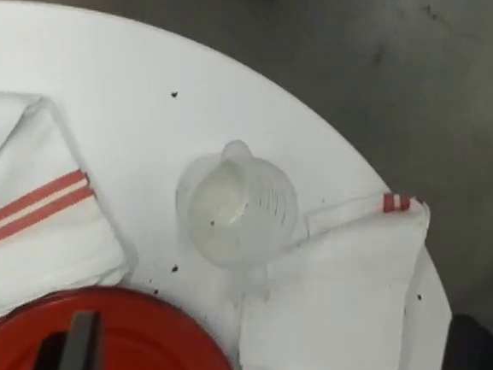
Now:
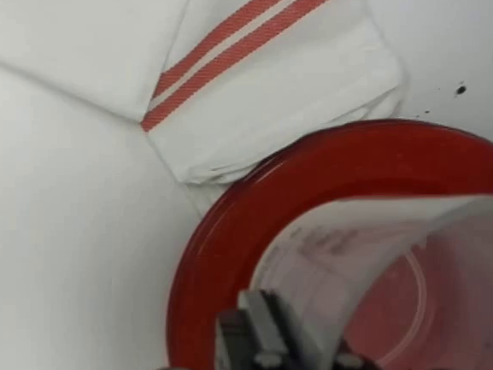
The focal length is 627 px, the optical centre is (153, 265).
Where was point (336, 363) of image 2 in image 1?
on the gripper
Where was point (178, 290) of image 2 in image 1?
out of view
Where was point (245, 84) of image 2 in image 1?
[13, 252]
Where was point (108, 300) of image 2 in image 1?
out of view
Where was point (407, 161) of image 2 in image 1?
[122, 318]
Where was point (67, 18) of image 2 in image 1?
out of view
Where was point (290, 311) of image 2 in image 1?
on the gripper
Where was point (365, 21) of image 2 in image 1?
[101, 220]
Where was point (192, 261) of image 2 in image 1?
out of view
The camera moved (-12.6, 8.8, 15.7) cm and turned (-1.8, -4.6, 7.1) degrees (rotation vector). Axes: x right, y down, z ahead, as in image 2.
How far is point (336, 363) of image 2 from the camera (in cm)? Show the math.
Match in image 1: it moves with the camera, so can't triangulate
Depth by eye ≈ 13.0 cm
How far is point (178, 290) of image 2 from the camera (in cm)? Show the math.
Match in image 1: out of view, so can't triangulate
Depth by eye ≈ 37.6 cm
